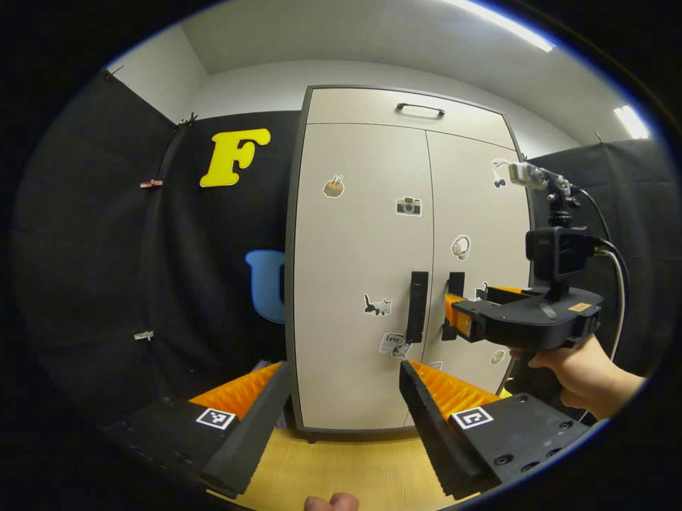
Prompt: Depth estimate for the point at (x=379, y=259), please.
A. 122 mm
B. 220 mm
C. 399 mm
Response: C. 399 mm

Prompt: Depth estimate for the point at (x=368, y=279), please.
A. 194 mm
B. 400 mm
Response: B. 400 mm

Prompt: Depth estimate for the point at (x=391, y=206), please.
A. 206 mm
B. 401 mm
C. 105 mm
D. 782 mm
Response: B. 401 mm

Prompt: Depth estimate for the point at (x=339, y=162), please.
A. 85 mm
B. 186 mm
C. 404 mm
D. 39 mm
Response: C. 404 mm

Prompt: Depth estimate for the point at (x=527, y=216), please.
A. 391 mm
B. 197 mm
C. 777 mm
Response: A. 391 mm

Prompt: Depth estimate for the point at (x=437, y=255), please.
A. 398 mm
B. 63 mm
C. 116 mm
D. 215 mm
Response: A. 398 mm

